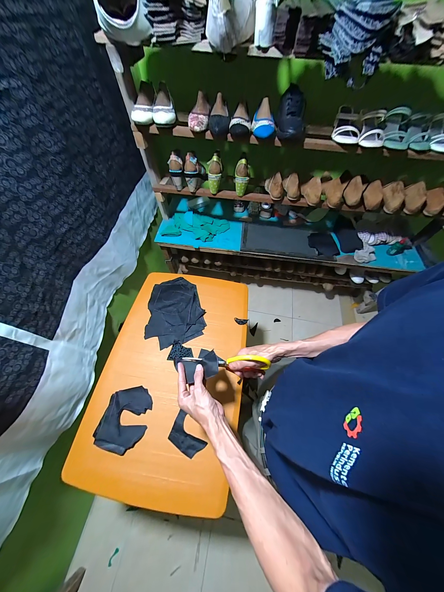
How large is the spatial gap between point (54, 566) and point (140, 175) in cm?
178.5

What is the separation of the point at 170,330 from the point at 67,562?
44.95 inches

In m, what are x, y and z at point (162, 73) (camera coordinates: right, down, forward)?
(-0.224, -0.838, 0.713)

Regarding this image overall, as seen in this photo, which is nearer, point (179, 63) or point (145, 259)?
point (179, 63)

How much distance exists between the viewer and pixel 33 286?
0.524 meters

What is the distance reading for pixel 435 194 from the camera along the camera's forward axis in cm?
86.2

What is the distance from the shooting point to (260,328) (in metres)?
1.531

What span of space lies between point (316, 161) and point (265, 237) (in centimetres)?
49.2

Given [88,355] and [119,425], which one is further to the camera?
[88,355]

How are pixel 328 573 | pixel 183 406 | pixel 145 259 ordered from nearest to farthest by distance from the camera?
1. pixel 328 573
2. pixel 183 406
3. pixel 145 259

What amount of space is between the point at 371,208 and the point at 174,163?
0.947 meters

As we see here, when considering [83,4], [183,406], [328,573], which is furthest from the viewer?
[83,4]

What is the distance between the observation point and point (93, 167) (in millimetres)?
686

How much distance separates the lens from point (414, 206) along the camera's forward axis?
2.894 feet

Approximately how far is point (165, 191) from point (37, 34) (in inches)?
21.49

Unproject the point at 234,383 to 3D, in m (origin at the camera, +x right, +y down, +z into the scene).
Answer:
(0.042, 0.300, 0.646)

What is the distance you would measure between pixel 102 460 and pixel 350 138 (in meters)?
1.395

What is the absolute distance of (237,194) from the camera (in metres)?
0.940

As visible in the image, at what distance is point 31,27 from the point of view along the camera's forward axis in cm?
45.7

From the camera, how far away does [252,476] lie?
0.318m

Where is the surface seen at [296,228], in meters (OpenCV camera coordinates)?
(0.468, -0.423, 1.192)

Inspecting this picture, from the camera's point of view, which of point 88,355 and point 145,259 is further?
point 145,259

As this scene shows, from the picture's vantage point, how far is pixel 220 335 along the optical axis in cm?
74.1
